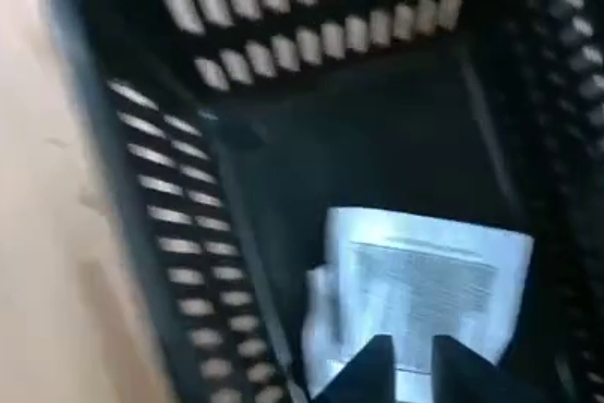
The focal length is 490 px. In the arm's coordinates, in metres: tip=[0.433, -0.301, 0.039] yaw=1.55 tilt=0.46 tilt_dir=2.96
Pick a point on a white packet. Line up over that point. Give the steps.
White packet: pixel (427, 292)
Spot straight below the gripper: (399, 344)
Error right in the picture ≈ 0.008 m
Error up in the picture ≈ 0.015 m
Picture right, in the arm's axes = (cos(yaw), sin(yaw)) = (cos(1.55), sin(1.55)) = (0.021, 1.000)
Picture up, in the arm's axes = (-sin(yaw), cos(yaw)) = (-1.000, 0.021)
Move = error right × picture right + error up × picture up = 0.008 × (0.021, 1.000) + 0.015 × (-1.000, 0.021) = (-0.015, 0.008) m
Target = tip + move = (0.433, -0.301) + (-0.015, 0.008) = (0.418, -0.293) m
Distance to move = √((-0.015)² + 0.008²) = 0.017 m
Lined up before moving (within 0.02 m)? 0.017 < 0.02, so yes
